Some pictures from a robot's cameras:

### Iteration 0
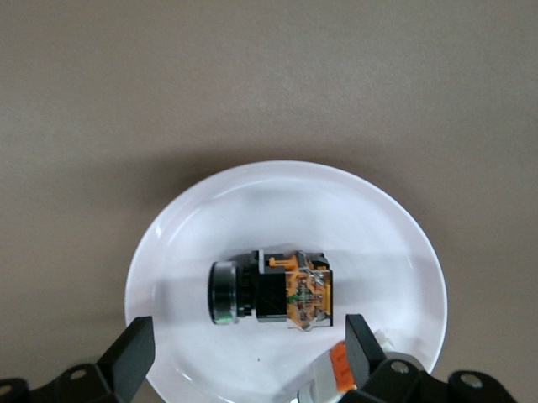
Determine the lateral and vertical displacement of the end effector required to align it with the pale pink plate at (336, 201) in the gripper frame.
Right by 1.9 in, up by 2.2 in.
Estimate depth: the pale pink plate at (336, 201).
7.4 in.
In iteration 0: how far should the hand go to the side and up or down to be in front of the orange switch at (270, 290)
Right by 0.4 in, up by 0.4 in.
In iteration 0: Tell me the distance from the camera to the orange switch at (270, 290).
6.9 in.

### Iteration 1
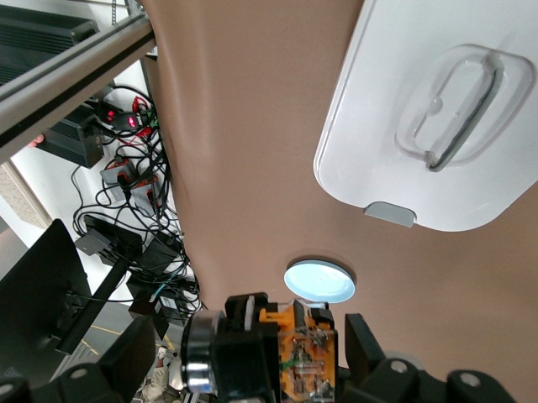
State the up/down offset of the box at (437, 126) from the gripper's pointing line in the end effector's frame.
Up by 4.6 in.

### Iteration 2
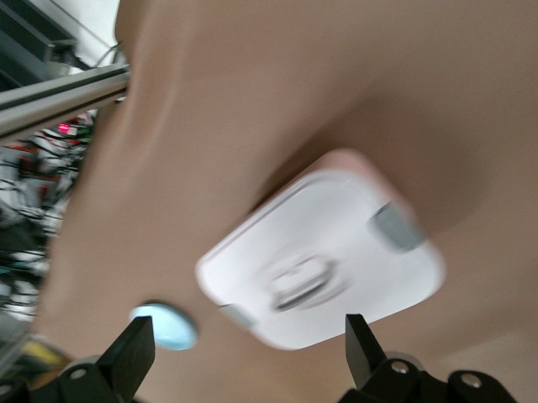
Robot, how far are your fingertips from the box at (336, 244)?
10.8 in.
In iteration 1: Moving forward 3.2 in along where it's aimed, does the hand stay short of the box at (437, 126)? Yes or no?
Yes.
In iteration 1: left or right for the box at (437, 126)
Right.
